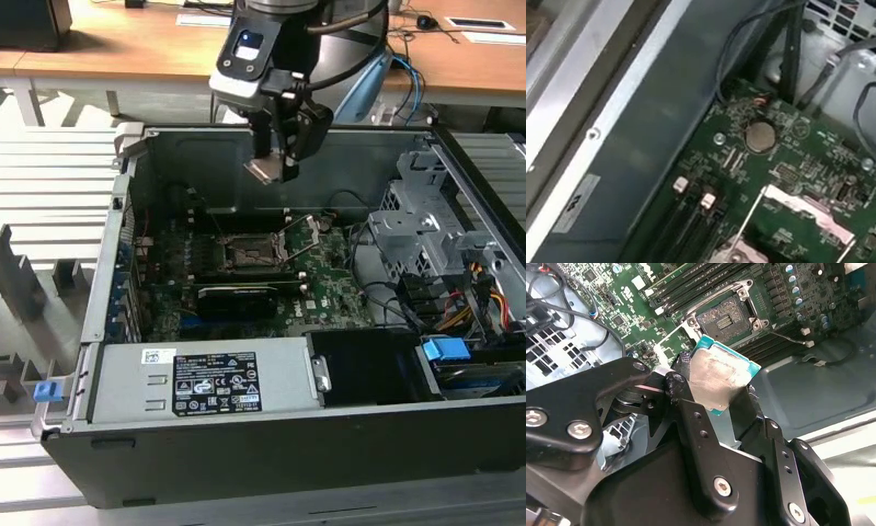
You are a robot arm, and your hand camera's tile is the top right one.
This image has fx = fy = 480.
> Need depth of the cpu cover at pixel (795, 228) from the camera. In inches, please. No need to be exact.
That's 12 inches.
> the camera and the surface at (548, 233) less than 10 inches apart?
yes
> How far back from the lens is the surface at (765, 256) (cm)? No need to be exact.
About 30 centimetres from the camera.
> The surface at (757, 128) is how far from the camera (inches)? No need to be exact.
The depth is 13 inches.
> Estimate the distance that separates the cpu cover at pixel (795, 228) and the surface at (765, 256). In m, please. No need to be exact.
0.03 metres
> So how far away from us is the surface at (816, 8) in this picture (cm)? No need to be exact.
I'd estimate 33 centimetres.
